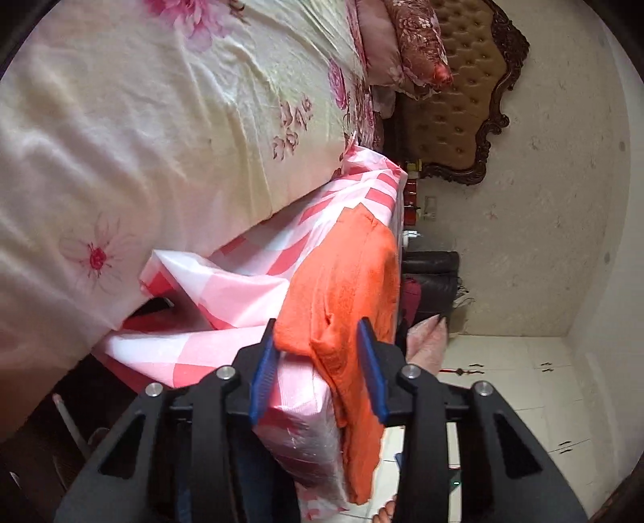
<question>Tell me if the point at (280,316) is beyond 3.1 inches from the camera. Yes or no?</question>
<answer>yes</answer>
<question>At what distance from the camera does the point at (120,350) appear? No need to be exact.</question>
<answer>4 inches</answer>
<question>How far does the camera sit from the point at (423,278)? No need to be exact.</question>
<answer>59 inches</answer>
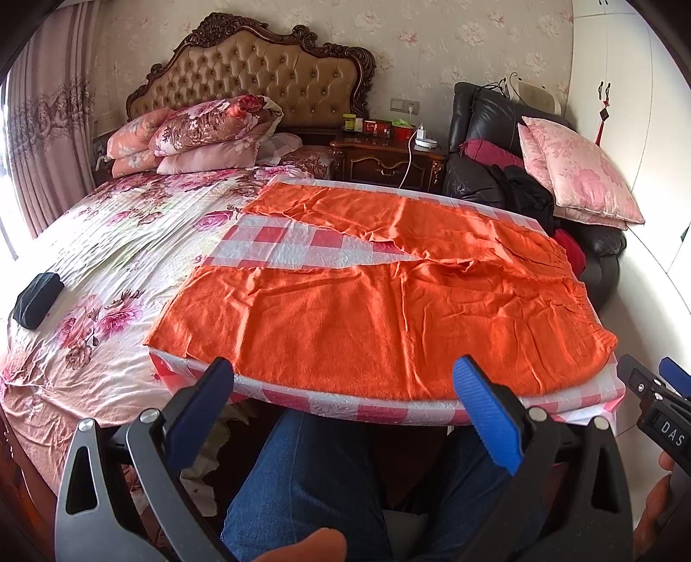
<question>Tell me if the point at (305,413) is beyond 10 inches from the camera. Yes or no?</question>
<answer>yes</answer>
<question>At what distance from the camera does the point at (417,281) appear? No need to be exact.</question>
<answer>16 inches</answer>
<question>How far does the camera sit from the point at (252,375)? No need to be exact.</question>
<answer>12 inches</answer>
